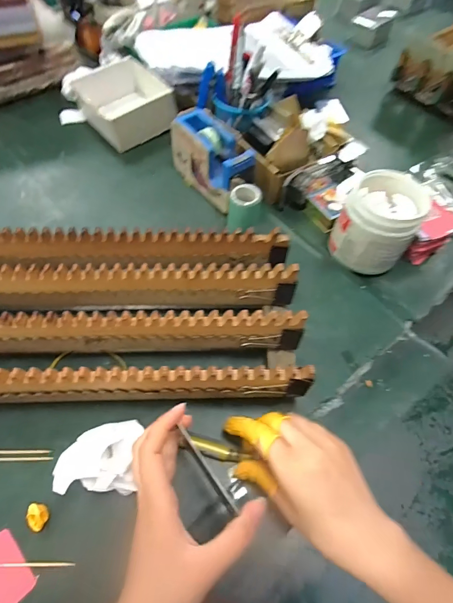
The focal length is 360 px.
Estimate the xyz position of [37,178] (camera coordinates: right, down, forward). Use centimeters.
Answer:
(-28.0, -18.2, 53.5)

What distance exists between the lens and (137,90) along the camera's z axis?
0.67 metres

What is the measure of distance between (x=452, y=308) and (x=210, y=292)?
4.227ft

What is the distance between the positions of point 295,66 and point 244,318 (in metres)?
0.54

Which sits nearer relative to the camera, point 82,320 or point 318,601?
point 82,320

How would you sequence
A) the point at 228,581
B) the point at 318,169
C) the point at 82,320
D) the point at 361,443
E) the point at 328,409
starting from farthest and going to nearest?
1. the point at 361,443
2. the point at 228,581
3. the point at 318,169
4. the point at 328,409
5. the point at 82,320

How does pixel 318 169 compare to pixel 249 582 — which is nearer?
pixel 318 169

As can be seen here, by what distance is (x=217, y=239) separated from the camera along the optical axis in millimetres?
405

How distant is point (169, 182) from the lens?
1.914ft

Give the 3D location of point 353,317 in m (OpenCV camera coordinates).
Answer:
(0.153, 0.020, 0.435)

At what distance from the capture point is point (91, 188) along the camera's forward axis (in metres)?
0.54

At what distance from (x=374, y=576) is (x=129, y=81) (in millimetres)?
767

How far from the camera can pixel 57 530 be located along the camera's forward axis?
12.26 inches

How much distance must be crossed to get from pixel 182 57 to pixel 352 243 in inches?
18.58

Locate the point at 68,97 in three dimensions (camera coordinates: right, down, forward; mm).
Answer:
(-278, -361, 637)

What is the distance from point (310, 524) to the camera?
0.902ft

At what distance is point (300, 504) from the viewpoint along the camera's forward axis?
0.912 feet

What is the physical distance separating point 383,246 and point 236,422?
0.937 feet

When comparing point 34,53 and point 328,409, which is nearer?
point 328,409

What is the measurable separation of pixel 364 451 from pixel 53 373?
3.611 feet

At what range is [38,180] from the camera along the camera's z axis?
53.1cm

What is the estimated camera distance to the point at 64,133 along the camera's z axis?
0.61m

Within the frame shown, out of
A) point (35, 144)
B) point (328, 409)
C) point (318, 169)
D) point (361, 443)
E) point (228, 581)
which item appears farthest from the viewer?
point (361, 443)
